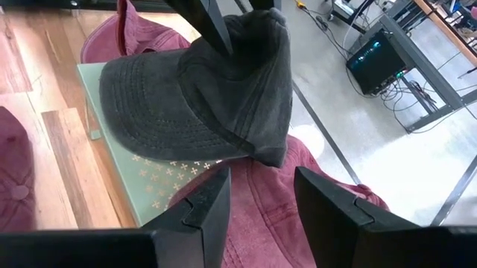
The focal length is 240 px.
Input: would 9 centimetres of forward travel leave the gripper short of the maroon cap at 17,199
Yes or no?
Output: Yes.
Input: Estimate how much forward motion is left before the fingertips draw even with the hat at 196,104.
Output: 4.6 inches.
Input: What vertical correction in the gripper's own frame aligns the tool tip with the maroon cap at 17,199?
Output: Down by 4.7 inches.
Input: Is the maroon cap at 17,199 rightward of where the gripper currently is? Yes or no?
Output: No.
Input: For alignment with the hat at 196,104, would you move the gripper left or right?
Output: Left.
